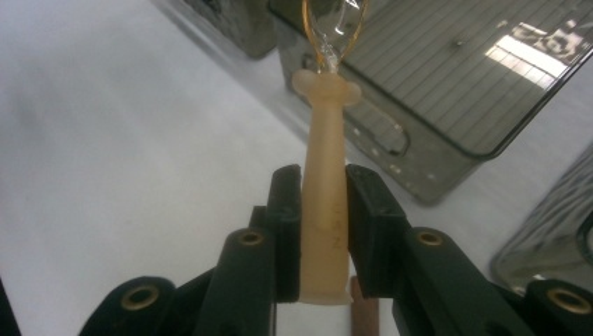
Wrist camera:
<question>the depth at point (537, 227), in mm? Return JSON.</question>
<answer>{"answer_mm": 164}</answer>
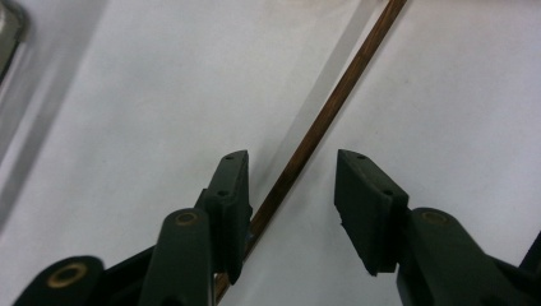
<question>the depth at the dark wooden chopstick at (326, 115), in mm? Return JSON.</question>
<answer>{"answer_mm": 121}</answer>
